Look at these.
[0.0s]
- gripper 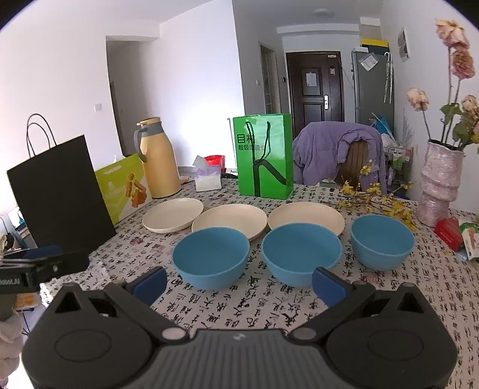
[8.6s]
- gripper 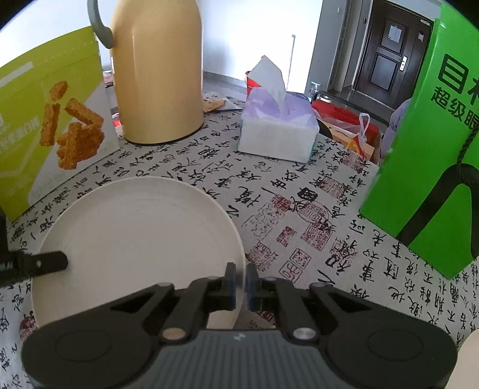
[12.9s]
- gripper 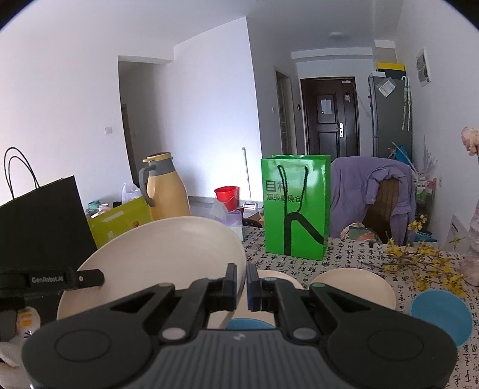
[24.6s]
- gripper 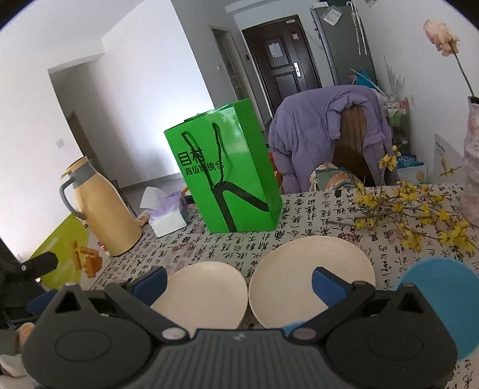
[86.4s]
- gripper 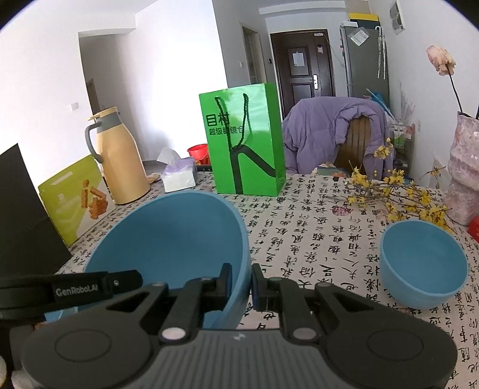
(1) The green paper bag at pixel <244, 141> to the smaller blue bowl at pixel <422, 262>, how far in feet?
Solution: Roughly 1.5ft
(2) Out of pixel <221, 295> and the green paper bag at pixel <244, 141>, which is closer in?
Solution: Pixel <221, 295>
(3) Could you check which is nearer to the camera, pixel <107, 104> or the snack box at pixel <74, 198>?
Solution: The snack box at pixel <74, 198>
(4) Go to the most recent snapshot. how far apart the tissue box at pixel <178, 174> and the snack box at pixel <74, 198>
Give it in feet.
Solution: Roughly 1.1ft
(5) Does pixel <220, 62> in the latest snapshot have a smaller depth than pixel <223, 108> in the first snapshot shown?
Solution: Yep
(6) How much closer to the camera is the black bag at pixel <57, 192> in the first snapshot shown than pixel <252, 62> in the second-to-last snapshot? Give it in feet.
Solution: 11.6ft
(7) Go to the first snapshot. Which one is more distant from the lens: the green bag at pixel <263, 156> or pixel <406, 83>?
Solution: Pixel <406, 83>
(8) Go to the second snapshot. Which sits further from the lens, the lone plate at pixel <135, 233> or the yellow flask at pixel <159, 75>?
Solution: The yellow flask
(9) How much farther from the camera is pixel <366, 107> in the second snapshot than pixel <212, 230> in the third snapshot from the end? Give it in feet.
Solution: 9.1ft
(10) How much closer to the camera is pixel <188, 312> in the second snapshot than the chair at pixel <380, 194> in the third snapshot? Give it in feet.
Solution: 3.2ft
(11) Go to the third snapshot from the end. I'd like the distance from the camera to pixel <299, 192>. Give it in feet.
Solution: Roughly 1.9ft
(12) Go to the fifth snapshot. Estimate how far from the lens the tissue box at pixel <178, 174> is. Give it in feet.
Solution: Roughly 2.2ft
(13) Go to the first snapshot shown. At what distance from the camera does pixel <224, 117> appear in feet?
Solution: Roughly 10.1ft
